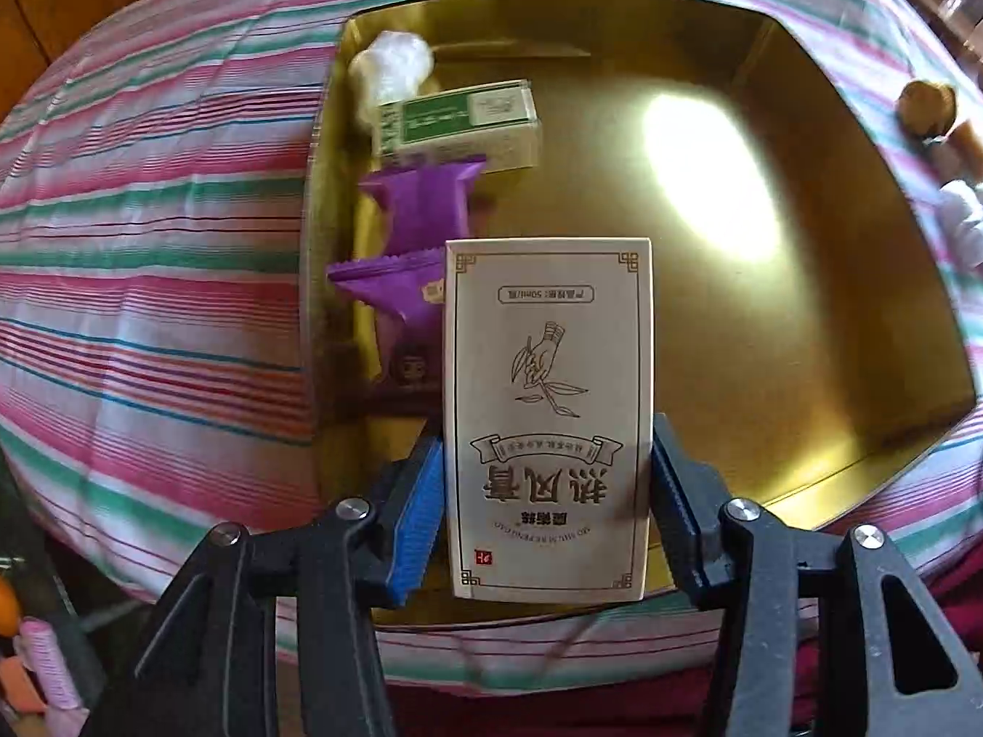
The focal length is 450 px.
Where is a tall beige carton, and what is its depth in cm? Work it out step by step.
Location: (549, 422)
Edge pixels: (443, 422), (652, 422)
Size in the image = 652 - 443 = 209 px
Real size: about 4.9 cm
Depth = focal length * real size / size in the image = 450 * 4.9 / 209 = 10.6 cm
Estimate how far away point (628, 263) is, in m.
0.11
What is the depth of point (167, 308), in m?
0.17
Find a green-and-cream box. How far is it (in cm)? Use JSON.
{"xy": [458, 123], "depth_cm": 17.7}
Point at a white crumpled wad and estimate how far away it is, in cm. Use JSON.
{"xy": [394, 62], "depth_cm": 18.7}
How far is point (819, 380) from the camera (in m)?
0.19
